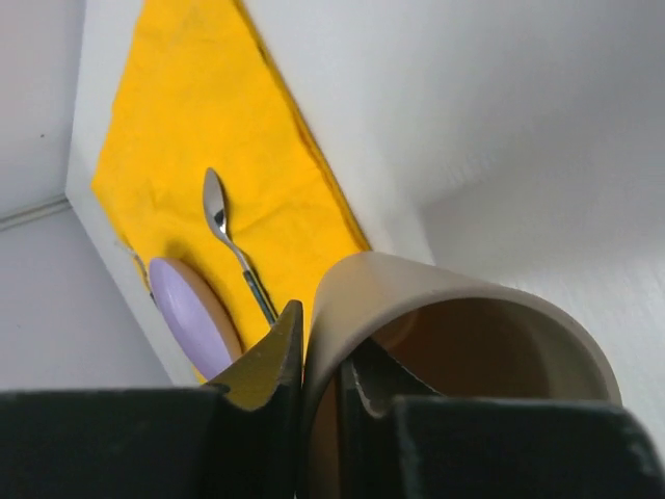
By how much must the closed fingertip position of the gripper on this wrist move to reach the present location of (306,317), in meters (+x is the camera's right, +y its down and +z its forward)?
(-0.018, 0.034, 0.191)

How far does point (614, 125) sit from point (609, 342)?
9.4 centimetres

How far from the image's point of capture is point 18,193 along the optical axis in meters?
0.79

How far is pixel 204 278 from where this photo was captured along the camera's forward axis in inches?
18.87

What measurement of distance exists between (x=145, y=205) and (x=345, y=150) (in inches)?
14.58

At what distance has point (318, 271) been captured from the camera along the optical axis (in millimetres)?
309

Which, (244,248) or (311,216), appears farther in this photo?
(244,248)

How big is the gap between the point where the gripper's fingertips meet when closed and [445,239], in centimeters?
9.7

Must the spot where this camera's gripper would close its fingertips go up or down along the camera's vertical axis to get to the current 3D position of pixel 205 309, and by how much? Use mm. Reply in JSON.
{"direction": "down", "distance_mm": 42}

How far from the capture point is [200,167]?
1.229ft

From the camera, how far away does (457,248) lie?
0.21 meters

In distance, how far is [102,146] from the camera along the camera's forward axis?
555 mm

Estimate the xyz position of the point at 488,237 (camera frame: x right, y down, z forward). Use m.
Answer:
(0.077, -0.008, 0.199)

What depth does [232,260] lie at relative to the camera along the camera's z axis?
406 millimetres

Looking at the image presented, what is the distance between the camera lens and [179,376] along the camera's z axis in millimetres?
805

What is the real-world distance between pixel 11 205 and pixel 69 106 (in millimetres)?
386

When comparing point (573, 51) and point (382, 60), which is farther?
point (382, 60)

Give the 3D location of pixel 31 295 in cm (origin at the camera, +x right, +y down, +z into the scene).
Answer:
(-64.6, 9.2, 86.4)

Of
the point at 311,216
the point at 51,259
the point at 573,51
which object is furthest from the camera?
the point at 51,259

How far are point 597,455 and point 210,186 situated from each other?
36.8 centimetres

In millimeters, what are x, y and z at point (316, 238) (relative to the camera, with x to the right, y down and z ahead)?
(-11, -10, 293)

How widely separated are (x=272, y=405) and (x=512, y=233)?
0.16 m

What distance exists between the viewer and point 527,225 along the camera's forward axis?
18.2cm

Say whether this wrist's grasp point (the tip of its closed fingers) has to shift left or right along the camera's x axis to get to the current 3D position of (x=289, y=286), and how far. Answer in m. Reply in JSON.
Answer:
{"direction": "left", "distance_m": 0.033}

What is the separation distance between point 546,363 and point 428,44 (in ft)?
0.46

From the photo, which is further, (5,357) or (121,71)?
(5,357)

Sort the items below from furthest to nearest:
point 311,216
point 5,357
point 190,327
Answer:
point 5,357 > point 190,327 > point 311,216
